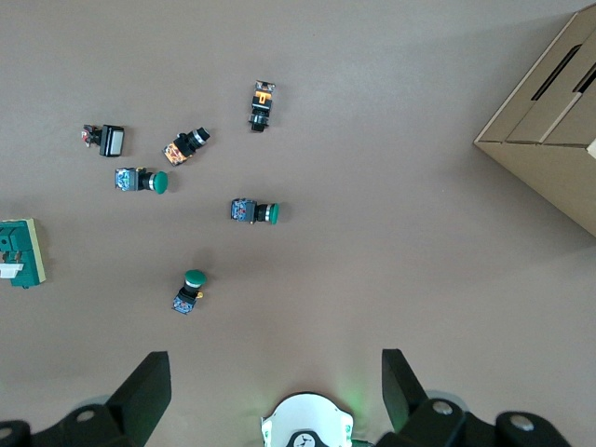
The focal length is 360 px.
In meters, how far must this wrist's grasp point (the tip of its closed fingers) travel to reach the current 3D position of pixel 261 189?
0.482

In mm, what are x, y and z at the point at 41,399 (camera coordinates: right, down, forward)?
(-533, 361, 736)

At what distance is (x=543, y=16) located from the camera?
1.833ft

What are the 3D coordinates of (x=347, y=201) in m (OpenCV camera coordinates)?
(0.083, -0.041, 0.632)

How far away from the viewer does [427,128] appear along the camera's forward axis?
0.601 metres

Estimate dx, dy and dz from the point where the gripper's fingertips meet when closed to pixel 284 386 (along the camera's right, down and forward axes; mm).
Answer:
(-21, 268, 562)

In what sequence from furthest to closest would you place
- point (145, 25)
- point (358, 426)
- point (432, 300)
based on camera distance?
point (358, 426), point (432, 300), point (145, 25)

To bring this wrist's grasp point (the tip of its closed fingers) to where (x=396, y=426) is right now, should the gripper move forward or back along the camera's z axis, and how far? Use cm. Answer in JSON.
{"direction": "back", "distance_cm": 3.9}

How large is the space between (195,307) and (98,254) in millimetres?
201

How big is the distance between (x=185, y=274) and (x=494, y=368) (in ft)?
2.064

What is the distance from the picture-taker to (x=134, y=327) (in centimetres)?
69.3

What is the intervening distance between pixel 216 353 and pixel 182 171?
14.07 inches

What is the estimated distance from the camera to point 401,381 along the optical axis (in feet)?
0.399

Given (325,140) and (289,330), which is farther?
(289,330)

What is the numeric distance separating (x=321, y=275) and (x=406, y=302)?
170mm

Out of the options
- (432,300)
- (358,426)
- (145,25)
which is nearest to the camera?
(145,25)

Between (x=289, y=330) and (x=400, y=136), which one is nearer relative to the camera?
(x=400, y=136)

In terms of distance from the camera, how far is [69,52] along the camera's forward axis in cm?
57.3

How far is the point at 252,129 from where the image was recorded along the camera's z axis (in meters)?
0.594

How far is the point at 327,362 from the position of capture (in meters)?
0.712

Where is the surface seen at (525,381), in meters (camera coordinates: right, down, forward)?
(0.456, 0.317, 0.722)

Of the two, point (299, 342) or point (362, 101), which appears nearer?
point (362, 101)

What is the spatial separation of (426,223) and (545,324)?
1.052 ft

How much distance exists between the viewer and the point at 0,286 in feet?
2.207

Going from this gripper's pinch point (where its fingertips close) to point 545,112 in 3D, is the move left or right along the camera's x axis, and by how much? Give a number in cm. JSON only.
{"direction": "right", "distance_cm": 33.2}

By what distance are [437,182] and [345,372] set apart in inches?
16.10

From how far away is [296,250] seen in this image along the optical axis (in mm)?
654
